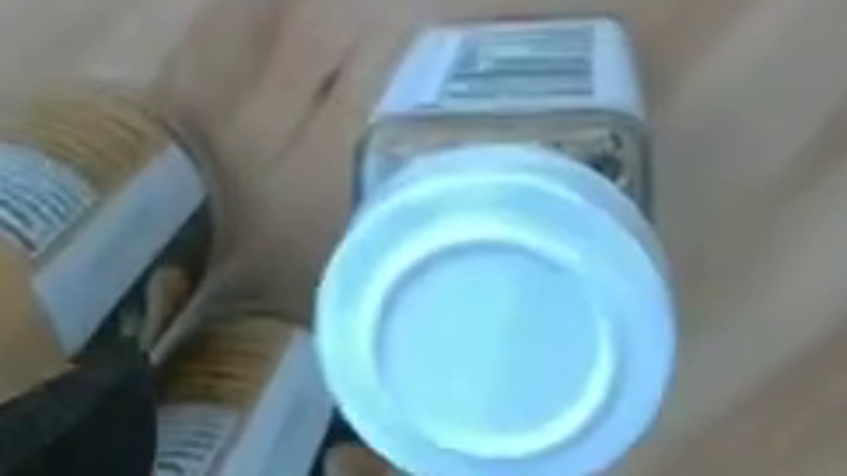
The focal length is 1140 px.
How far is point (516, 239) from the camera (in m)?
0.134
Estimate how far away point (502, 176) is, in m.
0.135
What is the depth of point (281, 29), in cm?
24.3
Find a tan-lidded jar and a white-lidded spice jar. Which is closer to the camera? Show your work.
Tan-lidded jar: at (12, 257), depth ≈ 17.4 cm
White-lidded spice jar: at (495, 288), depth ≈ 13.6 cm
Depths: 13.6 < 17.4
Closer: white-lidded spice jar
